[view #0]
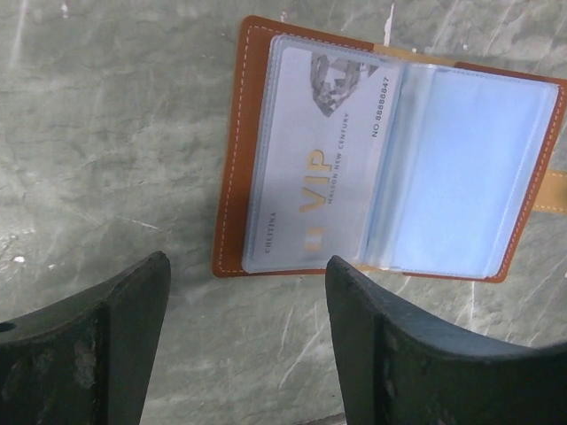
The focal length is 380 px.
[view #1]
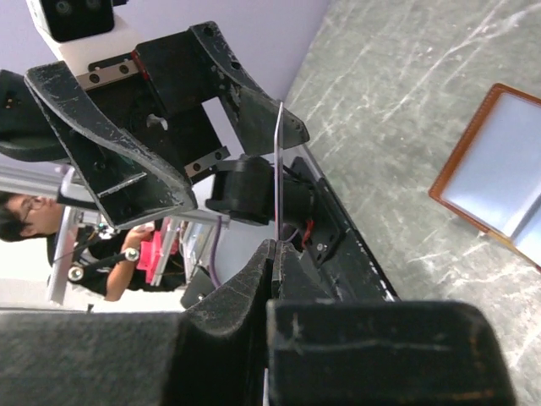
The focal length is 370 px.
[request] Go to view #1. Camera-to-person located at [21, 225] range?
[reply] 152.2 cm
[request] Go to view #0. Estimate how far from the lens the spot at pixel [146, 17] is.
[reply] 12.9 cm
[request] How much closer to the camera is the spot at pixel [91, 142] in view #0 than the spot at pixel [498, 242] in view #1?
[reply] 15.1 cm
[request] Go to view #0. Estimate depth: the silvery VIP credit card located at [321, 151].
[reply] 15.8 cm
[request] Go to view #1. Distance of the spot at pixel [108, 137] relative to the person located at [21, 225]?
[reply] 161.3 cm
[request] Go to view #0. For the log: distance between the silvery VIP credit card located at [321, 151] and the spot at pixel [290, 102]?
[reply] 2.4 cm
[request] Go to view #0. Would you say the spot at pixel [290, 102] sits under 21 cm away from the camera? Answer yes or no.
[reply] Yes
